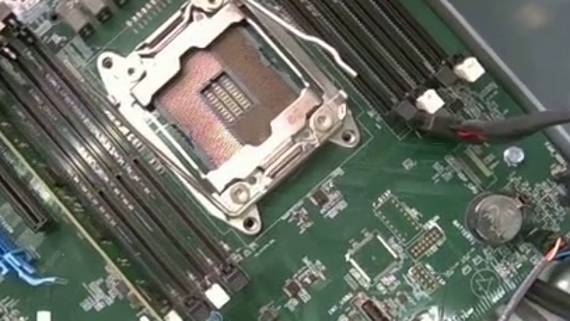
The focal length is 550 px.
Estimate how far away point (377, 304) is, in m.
0.236
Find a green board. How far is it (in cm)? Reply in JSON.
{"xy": [366, 226], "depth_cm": 23.7}
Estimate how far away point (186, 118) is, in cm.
23.9
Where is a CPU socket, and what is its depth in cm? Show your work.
Location: (223, 90)
Opposite edges: (169, 20), (299, 165)
Span in pixels = √((299 − 169)² + (165 − 20)²) = 195 px
Actual span ≈ 8.4 cm
Depth = focal length × actual span / span in pixels = 550 × 8.4 / 195 = 23.7 cm
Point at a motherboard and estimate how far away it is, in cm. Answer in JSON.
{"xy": [111, 170], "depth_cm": 24.2}
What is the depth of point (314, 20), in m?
0.235
